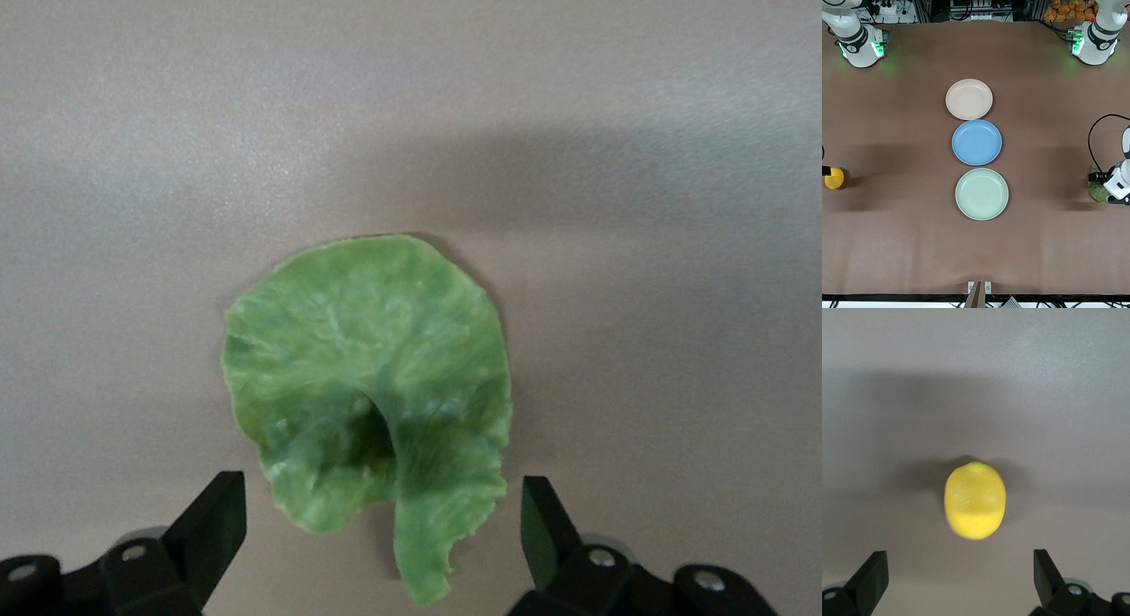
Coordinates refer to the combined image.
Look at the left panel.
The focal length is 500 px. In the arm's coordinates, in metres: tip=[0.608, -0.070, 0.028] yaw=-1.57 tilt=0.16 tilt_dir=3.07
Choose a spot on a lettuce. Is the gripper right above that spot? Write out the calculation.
Lettuce: pixel (375, 398)
Where the gripper would land: (389, 453)
Gap right in the image ≈ -0.004 m
Gap up in the image ≈ 0.024 m
Image right, in the arm's axes = (cos(yaw), sin(yaw)) = (cos(-1.57), sin(-1.57)) = (0.001, -1.000)
Image up, in the arm's axes = (-sin(yaw), cos(yaw)) = (1.000, 0.001)
Move = gap right · image right + gap up · image up = -0.004 · (0.001, -1.000) + 0.024 · (1.000, 0.001) = (0.024, 0.004) m
Goal = tip + move = (0.608, -0.070) + (0.024, 0.004) = (0.632, -0.066) m
Distance to move = √(0.024² + 0.004²) = 0.024 m
Lined up (within 0.02 m)? 0.024 ≥ 0.02, so no
